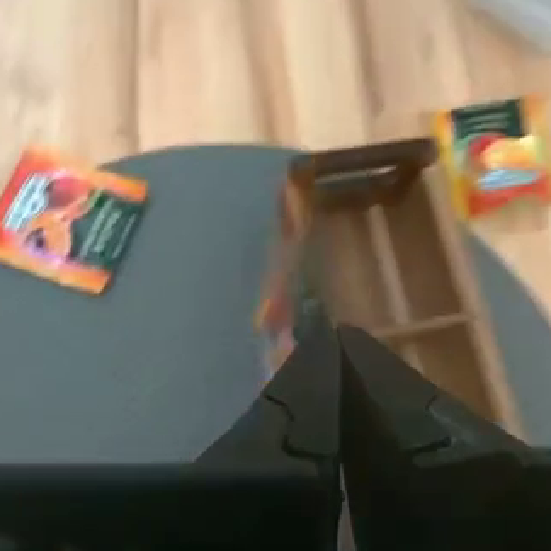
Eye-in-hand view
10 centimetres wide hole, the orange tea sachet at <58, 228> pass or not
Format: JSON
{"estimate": true}
